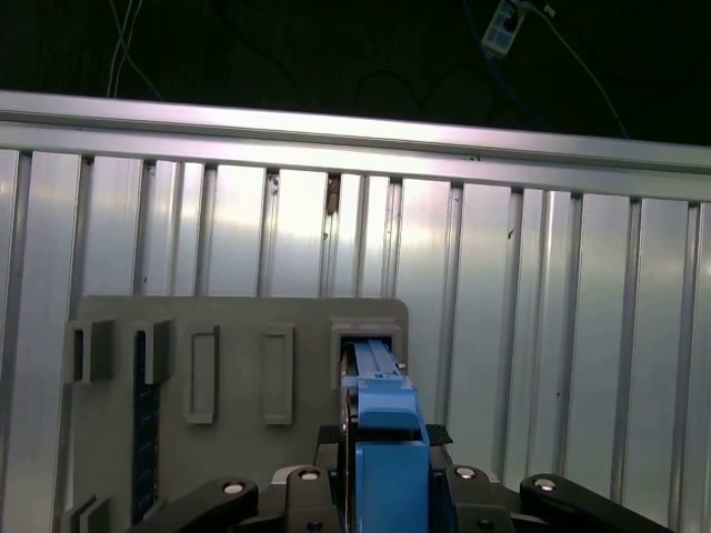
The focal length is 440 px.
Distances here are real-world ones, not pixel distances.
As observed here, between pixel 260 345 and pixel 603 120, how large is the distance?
121.8 cm

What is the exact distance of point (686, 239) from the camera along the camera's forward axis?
29.0cm

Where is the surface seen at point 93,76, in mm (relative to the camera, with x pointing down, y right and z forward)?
(-503, -666, 1121)

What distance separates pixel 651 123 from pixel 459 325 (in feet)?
3.968

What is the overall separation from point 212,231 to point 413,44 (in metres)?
1.042

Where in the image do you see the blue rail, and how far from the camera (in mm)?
(390,428), 130 mm

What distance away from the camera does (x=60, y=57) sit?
1120 millimetres

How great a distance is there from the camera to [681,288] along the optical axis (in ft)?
0.952

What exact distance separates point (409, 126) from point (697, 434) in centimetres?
27.9

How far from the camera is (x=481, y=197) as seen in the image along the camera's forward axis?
0.945 feet

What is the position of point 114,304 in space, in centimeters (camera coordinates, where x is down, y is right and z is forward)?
(2.1, -14.7, 27.1)

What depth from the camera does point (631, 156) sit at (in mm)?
286

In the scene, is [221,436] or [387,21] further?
[387,21]

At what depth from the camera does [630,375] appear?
28.9 cm

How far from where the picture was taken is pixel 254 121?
0.929 feet

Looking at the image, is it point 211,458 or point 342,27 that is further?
point 342,27

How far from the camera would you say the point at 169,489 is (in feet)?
0.888
